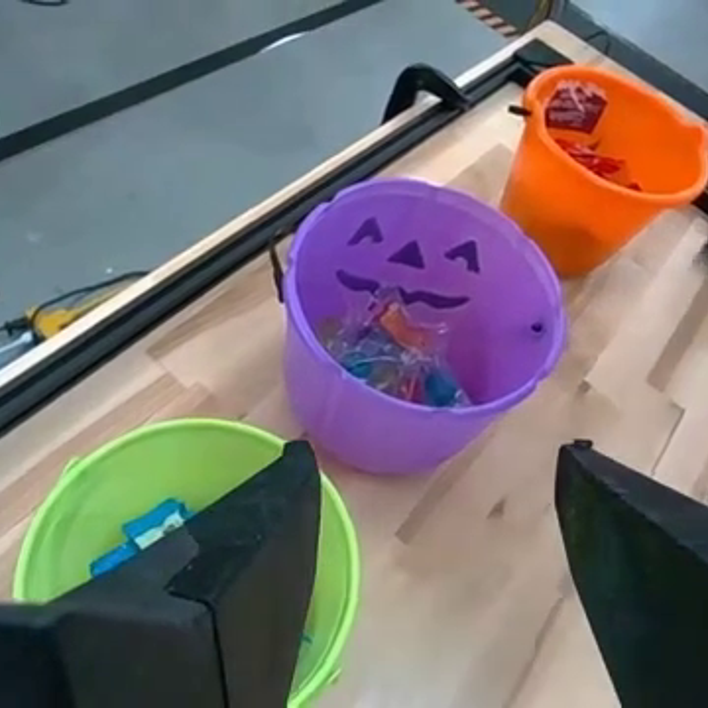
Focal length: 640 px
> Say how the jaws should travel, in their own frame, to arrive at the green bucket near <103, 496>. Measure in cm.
left by 15.1 cm, down by 11.8 cm, forward by 17.9 cm
